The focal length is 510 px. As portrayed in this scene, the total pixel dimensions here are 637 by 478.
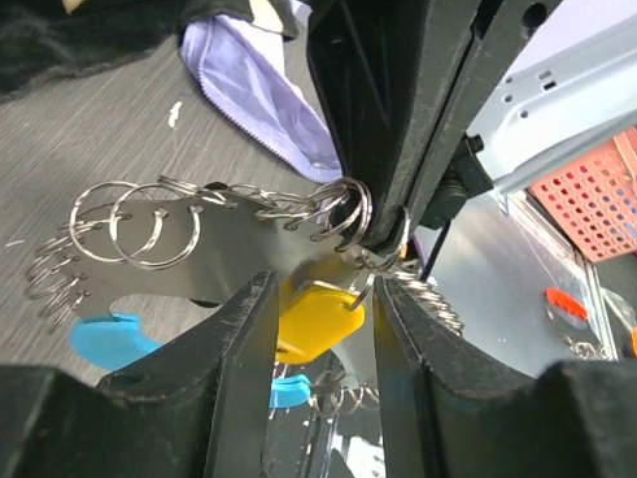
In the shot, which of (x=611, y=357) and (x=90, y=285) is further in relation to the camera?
(x=611, y=357)

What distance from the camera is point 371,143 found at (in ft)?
0.52

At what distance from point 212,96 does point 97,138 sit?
11.7cm

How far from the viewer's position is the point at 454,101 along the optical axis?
5.72 inches

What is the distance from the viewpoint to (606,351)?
769mm

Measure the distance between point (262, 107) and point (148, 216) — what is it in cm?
31.7

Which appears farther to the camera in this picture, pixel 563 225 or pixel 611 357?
pixel 563 225

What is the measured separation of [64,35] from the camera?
356mm

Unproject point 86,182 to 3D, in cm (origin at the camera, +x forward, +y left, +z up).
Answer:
(33.2, 15.1, 3.7)

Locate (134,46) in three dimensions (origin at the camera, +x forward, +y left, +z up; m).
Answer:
(0.402, 0.146, 0.153)

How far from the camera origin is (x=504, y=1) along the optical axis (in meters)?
0.14

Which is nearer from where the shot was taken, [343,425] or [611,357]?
[343,425]

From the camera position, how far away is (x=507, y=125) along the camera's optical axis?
0.37 meters

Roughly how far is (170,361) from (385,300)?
0.176 ft

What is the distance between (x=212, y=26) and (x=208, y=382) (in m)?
0.44

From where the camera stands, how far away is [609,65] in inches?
13.33

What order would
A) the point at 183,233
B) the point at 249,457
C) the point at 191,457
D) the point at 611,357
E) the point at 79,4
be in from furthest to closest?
1. the point at 611,357
2. the point at 79,4
3. the point at 183,233
4. the point at 249,457
5. the point at 191,457

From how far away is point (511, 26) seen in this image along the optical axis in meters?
0.14

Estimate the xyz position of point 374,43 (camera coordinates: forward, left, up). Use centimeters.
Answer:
(16.1, -1.8, 6.3)

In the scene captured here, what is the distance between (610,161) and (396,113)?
0.77m

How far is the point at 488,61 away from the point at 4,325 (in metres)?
0.26

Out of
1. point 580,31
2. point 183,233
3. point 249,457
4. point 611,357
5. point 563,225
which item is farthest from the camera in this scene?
point 563,225

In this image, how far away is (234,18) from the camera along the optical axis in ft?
1.50
